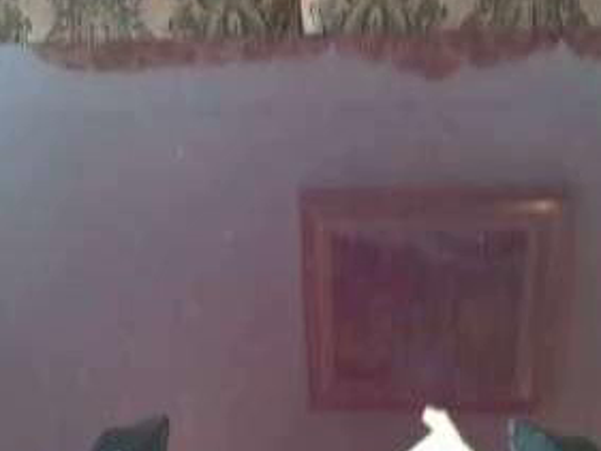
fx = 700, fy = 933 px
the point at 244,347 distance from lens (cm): 32.7
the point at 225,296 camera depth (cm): 35.4
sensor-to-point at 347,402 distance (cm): 30.1
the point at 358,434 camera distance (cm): 28.9
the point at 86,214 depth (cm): 40.6
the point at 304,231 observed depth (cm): 38.7
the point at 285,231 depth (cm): 38.7
